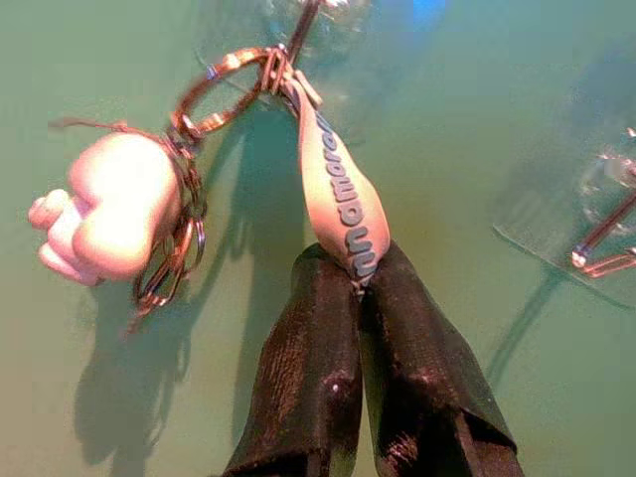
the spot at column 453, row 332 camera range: 6.9 cm
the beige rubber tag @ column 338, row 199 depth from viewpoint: 7.6 cm
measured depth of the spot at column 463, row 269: 11.4 cm
